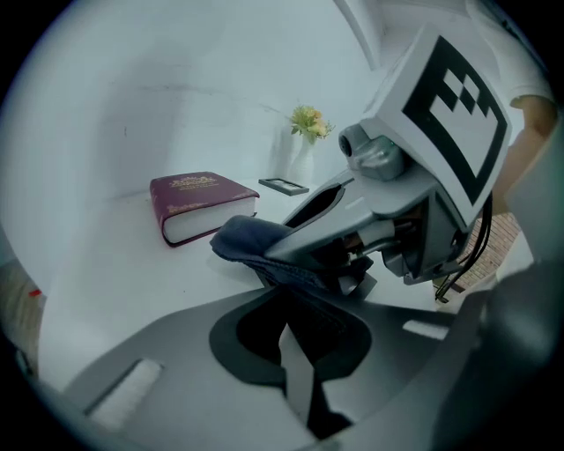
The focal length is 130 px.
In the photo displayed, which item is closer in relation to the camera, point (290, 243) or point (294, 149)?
point (290, 243)

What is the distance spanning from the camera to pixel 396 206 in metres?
0.060

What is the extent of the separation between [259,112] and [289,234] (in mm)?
505

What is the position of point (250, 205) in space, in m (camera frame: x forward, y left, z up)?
(0.230, 0.059, 0.031)

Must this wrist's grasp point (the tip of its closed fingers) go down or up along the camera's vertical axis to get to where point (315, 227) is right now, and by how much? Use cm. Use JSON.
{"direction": "up", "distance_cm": 5.0}

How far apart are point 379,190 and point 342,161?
4.034 ft

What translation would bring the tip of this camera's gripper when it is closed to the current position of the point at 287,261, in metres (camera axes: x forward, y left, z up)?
(0.004, 0.005, 0.020)

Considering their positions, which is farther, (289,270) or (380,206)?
(289,270)

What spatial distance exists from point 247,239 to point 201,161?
376 mm

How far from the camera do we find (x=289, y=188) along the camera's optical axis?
44.2 cm

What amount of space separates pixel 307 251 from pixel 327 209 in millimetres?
37

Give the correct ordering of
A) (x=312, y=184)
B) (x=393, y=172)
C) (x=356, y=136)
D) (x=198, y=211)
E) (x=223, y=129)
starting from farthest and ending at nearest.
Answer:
(x=312, y=184) → (x=223, y=129) → (x=198, y=211) → (x=356, y=136) → (x=393, y=172)

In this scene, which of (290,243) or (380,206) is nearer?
(380,206)

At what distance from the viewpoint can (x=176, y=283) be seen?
4.17 inches

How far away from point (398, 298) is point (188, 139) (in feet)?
1.831

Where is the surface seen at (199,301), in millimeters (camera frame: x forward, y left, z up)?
(99, 77, -72)

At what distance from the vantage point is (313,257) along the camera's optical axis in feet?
0.334

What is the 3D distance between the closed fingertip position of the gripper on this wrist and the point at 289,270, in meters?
0.012

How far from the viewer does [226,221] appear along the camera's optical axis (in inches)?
7.87

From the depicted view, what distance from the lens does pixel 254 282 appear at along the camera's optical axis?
0.131m

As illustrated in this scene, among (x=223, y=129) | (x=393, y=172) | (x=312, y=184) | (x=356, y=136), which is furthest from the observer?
(x=312, y=184)

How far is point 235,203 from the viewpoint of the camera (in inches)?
7.84

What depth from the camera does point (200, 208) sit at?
155 millimetres

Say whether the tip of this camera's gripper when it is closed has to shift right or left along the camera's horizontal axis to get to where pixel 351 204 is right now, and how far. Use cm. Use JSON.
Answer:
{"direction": "right", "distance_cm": 3.9}

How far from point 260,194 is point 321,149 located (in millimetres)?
641

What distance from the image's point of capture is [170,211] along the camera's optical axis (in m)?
0.131

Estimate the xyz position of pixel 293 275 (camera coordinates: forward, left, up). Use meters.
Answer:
(0.111, -0.008, -0.045)
